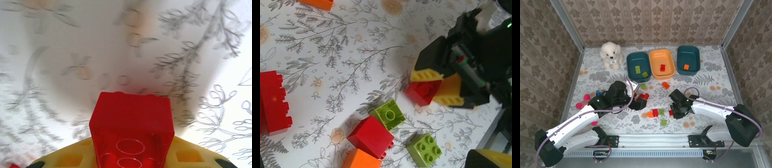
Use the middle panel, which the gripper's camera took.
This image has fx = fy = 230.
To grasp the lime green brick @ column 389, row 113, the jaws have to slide right.
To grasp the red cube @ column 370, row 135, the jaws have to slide right.
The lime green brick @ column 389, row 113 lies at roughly 29.2 cm from the camera.
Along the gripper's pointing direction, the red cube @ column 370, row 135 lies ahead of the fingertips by 13.2 cm.
